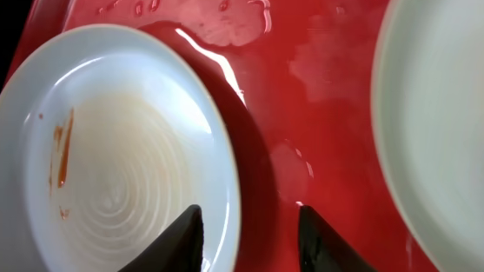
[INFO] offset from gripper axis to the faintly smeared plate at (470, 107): 8.9 centimeters right and 2.7 centimeters up.
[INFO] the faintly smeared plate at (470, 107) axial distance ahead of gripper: 3.3 centimeters.
